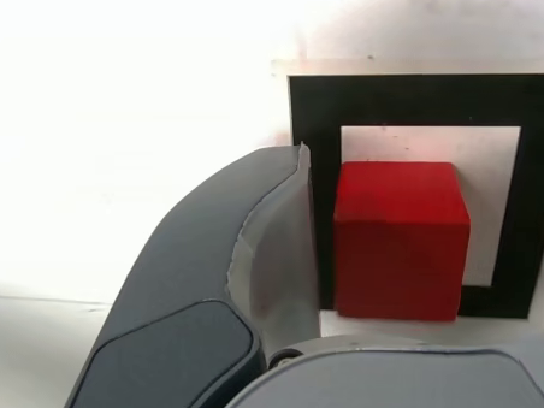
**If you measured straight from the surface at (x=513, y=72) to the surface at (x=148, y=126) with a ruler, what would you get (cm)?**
The distance is about 13.0 cm.

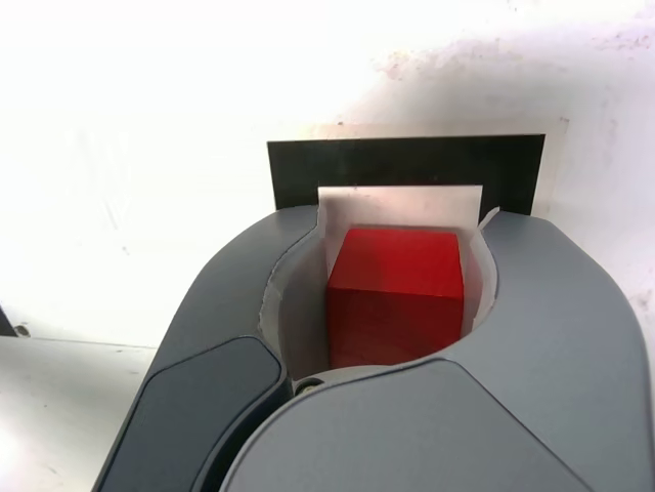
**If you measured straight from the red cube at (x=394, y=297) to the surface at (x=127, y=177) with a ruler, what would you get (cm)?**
The distance is about 12.3 cm.

